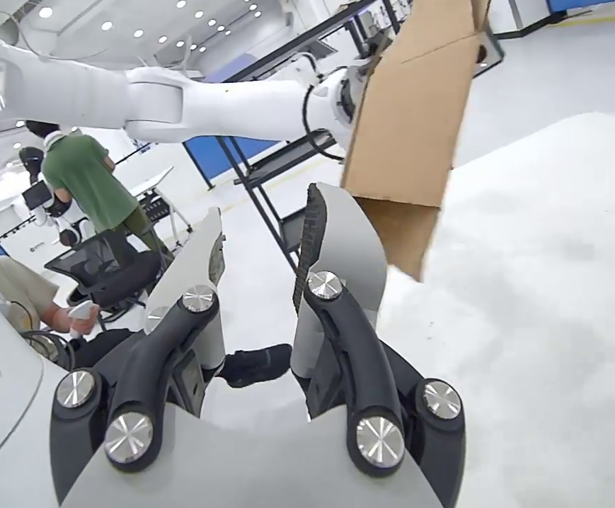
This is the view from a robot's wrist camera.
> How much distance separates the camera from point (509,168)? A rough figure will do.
Approximately 60 cm.
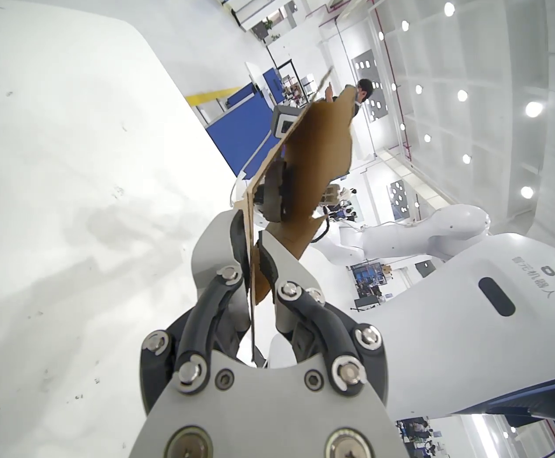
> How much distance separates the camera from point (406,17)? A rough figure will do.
Approximately 450 cm.
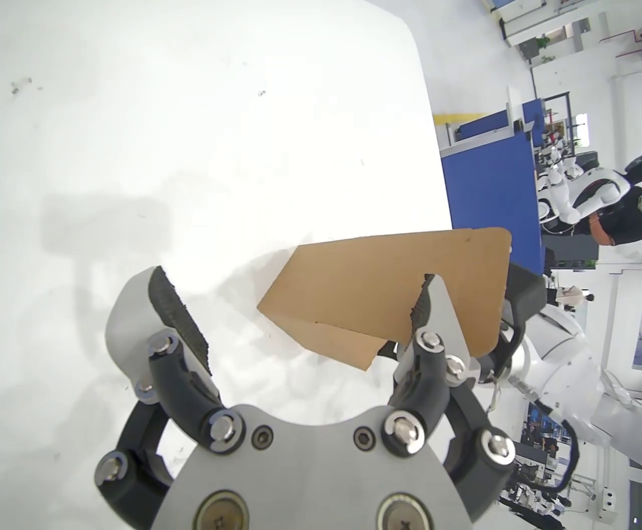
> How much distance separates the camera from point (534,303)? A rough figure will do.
Approximately 17 cm.
